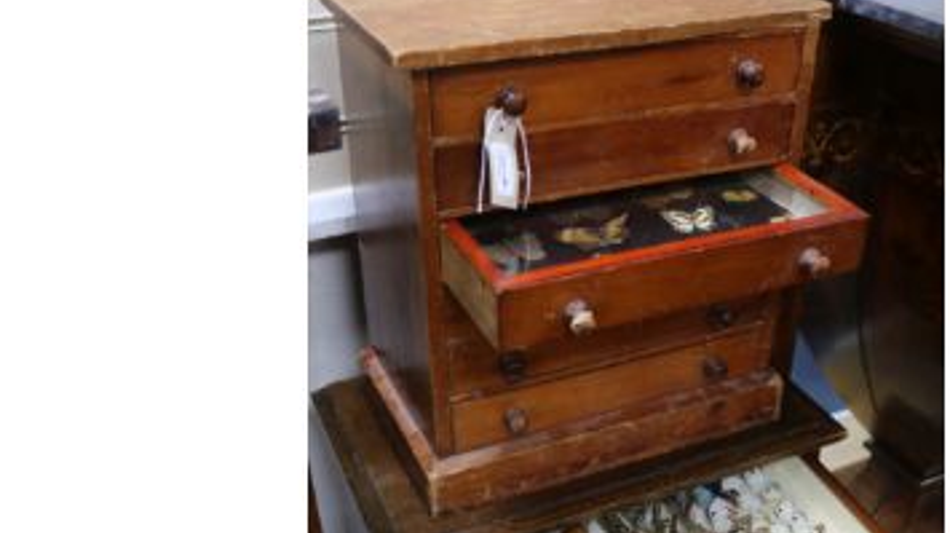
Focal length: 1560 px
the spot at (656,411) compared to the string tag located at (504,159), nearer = string tag located at (504,159)
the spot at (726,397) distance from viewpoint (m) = 1.53
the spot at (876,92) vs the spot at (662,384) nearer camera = spot at (662,384)
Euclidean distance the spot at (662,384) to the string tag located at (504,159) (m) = 0.32
